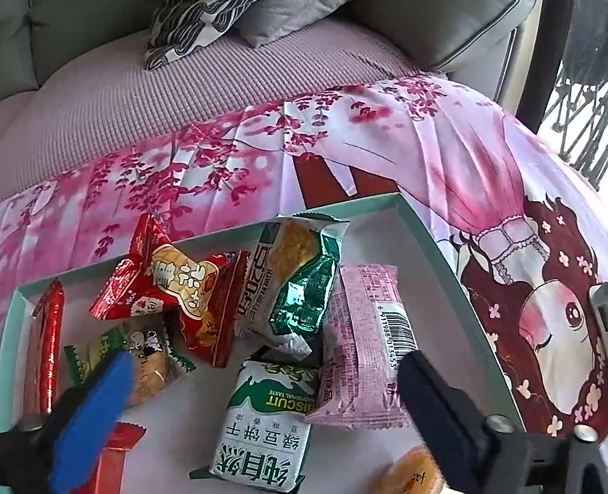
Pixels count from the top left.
[request] What distance separates the spot at pixel column 77, row 169 from the camera?
Options: 52.5 cm | 31.7 cm | 19.1 cm | 86.9 cm
[reply] 31.7 cm
[request] Say whether the spot at pixel column 324, row 165 is located less than 50 cm from the camera that shot this.
Options: Yes | No
[reply] Yes
[request] From the camera's point of view, how much farther is the spot at pixel column 244, row 85 than the spot at pixel column 412, row 152?
Options: 14.8 cm | 9.0 cm
[reply] 9.0 cm
[request] Taking the spot at pixel column 266, row 259 as the closer one, how much farther is the spot at pixel column 346, row 0?
Options: 28.6 cm | 7.3 cm | 14.5 cm
[reply] 28.6 cm
[request] Find the depth of the spot at pixel column 202, row 203.
Options: 26.8 cm | 12.7 cm | 56.5 cm | 119.2 cm
[reply] 26.8 cm
[request] Report the point-to-point distance between the spot at pixel column 266, row 259 and the spot at pixel column 244, row 85.
Options: 29.9 cm | 95.8 cm | 171.4 cm | 53.5 cm
[reply] 29.9 cm
